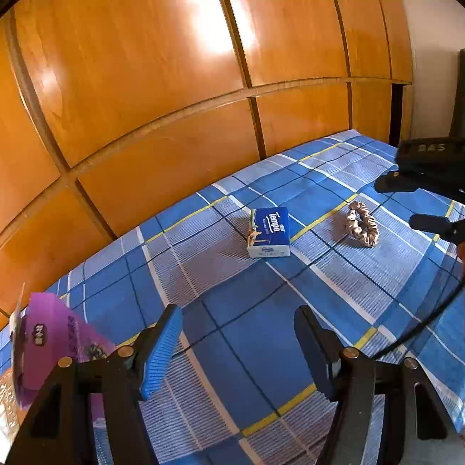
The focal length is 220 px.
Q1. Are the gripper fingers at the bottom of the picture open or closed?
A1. They're open.

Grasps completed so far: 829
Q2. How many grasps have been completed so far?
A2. So far, 829 grasps have been completed.

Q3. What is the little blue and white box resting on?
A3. The box is resting on a blue plaid cloth.

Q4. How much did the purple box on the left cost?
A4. I can't tell what the purple box cost from a photo.

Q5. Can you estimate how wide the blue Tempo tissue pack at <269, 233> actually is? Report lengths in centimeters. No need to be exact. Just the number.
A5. 5

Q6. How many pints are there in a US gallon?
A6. 8 pints

